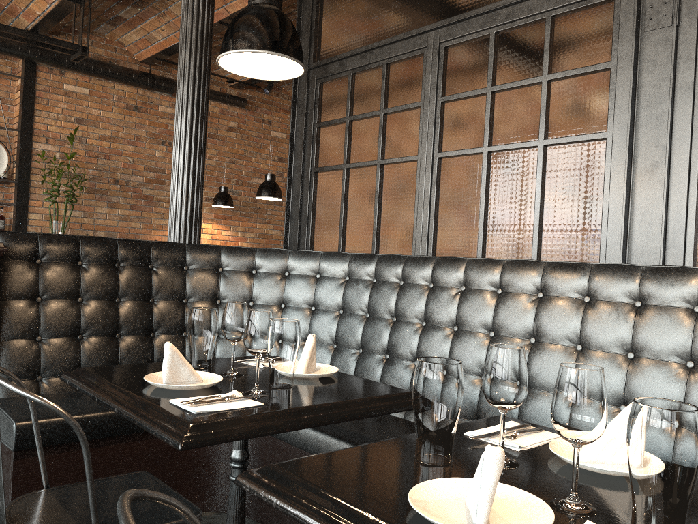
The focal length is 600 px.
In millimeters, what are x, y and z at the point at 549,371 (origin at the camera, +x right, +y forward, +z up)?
(719, 2173, -393)

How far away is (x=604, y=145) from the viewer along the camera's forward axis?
260 cm

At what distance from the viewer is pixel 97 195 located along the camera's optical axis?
23.8 feet

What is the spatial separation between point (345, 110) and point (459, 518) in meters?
3.24

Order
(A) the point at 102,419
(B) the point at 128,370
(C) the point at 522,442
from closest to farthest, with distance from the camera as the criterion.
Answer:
1. (C) the point at 522,442
2. (B) the point at 128,370
3. (A) the point at 102,419

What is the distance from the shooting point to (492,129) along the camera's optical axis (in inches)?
120

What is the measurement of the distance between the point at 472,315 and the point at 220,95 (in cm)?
644

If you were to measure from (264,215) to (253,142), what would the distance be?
106cm

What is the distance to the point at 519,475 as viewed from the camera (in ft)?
3.90

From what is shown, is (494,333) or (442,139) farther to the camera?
(442,139)

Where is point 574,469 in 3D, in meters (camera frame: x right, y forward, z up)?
(0.39, 1.04, -0.36)

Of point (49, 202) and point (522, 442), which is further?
point (49, 202)

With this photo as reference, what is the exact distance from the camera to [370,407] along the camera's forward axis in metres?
1.76

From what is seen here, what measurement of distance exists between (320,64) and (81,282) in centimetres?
213

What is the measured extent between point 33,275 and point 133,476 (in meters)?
1.28

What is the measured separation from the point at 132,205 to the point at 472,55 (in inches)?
218

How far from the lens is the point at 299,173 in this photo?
4.21 m

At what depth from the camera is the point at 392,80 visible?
11.8ft

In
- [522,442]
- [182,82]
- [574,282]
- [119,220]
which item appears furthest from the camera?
[119,220]

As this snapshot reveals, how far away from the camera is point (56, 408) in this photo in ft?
4.40

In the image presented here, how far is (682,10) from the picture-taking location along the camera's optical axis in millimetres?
2365

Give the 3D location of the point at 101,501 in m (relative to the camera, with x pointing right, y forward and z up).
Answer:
(-0.68, 1.66, -0.66)

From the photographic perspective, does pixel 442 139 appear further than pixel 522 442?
Yes
